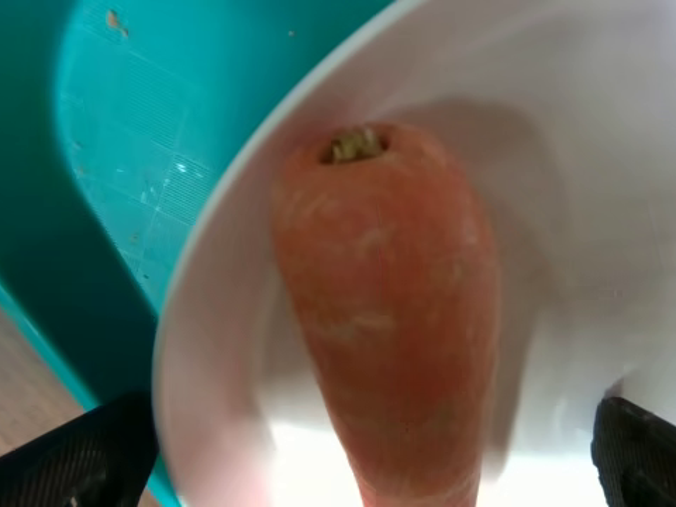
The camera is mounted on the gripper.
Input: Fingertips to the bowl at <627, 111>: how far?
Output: 2.9 in
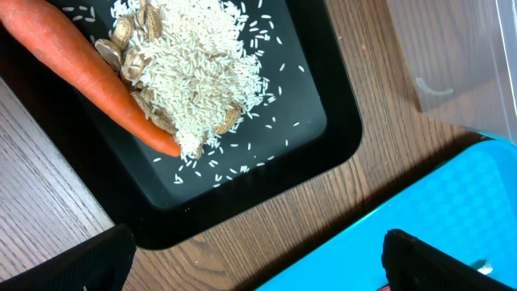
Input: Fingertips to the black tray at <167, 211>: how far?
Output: 5.9 in
